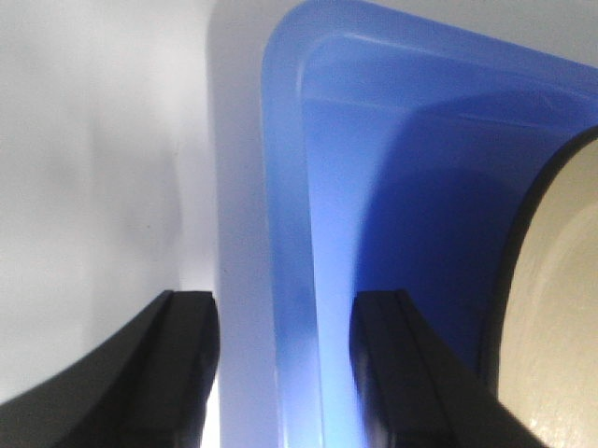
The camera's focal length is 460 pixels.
Is the gap between the camera and the spot at pixel x=112, y=54 smaller than 10 cm? Answer yes or no. no
Is the gap between the camera and the spot at pixel x=103, y=171 smaller than 39 cm? Answer yes or no. yes
Is the gap between the camera and the spot at pixel x=197, y=275 smaller than 9 cm? Answer yes or no. no
Is the gap between the camera and the spot at pixel x=139, y=387 smaller than 4 cm? Answer yes or no. no
Is the gap between the camera and the spot at pixel x=160, y=319 smaller than 4.5 cm? Answer yes or no. no
